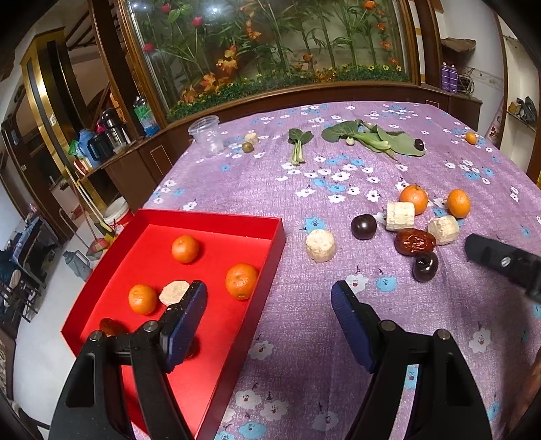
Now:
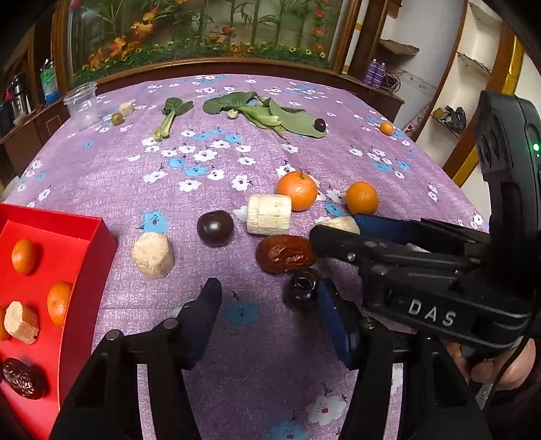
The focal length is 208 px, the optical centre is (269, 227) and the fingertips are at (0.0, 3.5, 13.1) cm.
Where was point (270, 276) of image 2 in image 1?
[403, 258]
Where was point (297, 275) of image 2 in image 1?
[419, 255]
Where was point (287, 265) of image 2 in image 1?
[413, 248]
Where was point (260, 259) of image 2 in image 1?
[397, 245]
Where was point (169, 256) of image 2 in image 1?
[334, 245]
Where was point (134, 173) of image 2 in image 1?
[285, 190]
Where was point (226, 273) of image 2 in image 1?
[373, 257]
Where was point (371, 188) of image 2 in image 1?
[464, 195]
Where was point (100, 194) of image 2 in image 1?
[258, 205]
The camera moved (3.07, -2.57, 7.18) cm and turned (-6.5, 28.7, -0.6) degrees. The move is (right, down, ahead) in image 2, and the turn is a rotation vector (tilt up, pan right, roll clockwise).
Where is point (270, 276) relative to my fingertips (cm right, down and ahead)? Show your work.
In image 1: (403, 258)
Lens distortion: too large to triangulate
Depth ≈ 14.5 cm
Right of the camera = (x - centre x) × depth / focal length = (270 - 269) × 14.5 / 208 = 0.1 cm
Down from the camera = (y - centre y) × depth / focal length = (276 - 227) × 14.5 / 208 = 3.4 cm
From the fingertips = (right, down, depth) - fingertips = (0.1, 3.4, 14.5) - (0.0, 3.5, 13.1) = (0.1, -0.1, 1.4) cm
Between the fingers? maybe
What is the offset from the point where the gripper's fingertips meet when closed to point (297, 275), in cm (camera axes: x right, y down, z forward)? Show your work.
In image 1: (419, 255)
Lens distortion: too large to triangulate
Depth ≈ 12.8 cm
Right of the camera = (x - centre x) × depth / focal length = (297 - 269) × 12.8 / 208 = 1.7 cm
Down from the camera = (y - centre y) × depth / focal length = (275 - 227) × 12.8 / 208 = 3.0 cm
From the fingertips = (right, down, depth) - fingertips = (1.7, 3.0, 12.8) - (0.0, 3.5, 13.1) = (1.7, -0.5, -0.3) cm
Between the fingers? yes
